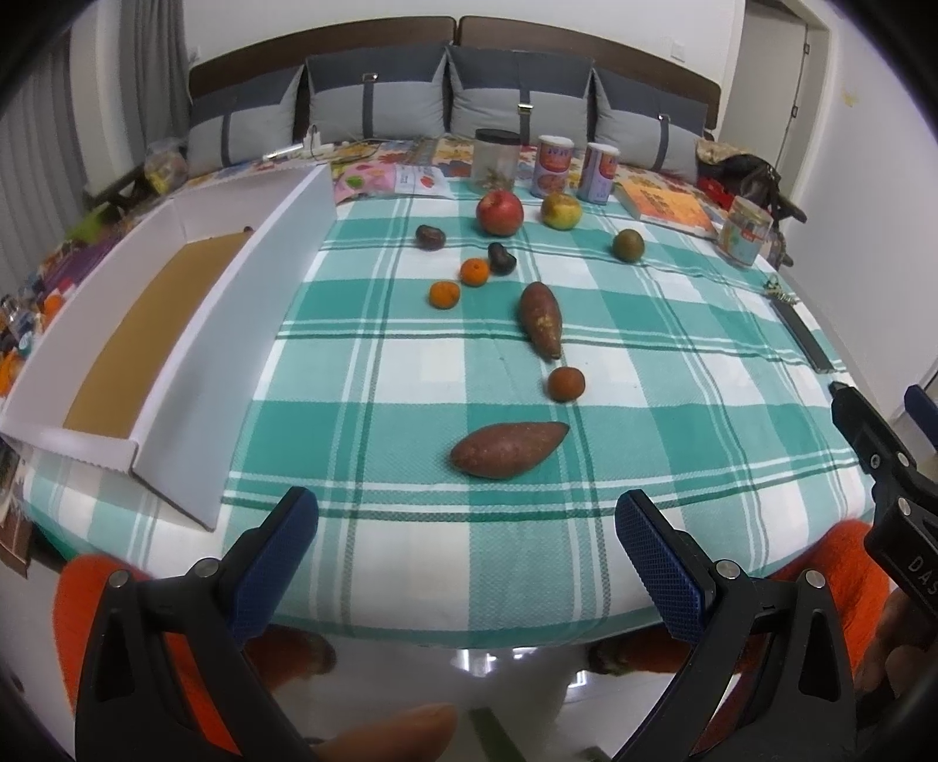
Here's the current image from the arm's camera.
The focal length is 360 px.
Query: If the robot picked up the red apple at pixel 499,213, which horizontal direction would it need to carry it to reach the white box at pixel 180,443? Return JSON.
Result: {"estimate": "left"}
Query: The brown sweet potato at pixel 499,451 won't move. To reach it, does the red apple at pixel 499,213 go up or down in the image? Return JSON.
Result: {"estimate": "down"}
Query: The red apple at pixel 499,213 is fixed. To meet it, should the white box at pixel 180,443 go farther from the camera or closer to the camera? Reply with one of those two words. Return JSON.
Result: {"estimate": "farther"}
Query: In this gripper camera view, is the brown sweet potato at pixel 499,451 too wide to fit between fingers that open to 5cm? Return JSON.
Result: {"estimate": false}
